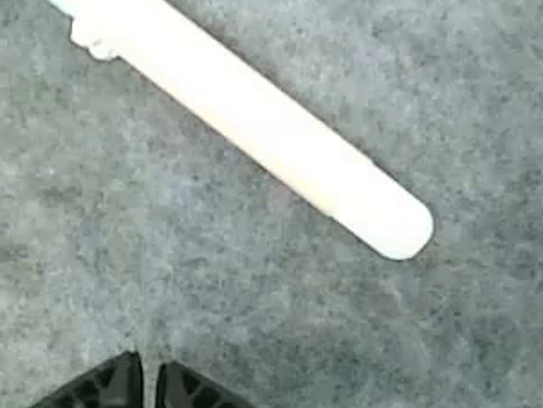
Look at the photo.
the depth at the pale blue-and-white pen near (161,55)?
The pale blue-and-white pen near (161,55) sits about 0.140 m away.
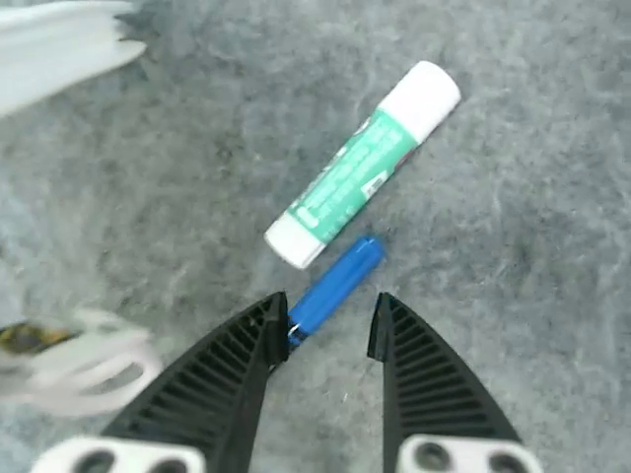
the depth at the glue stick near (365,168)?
The glue stick near (365,168) sits about 0.147 m away.
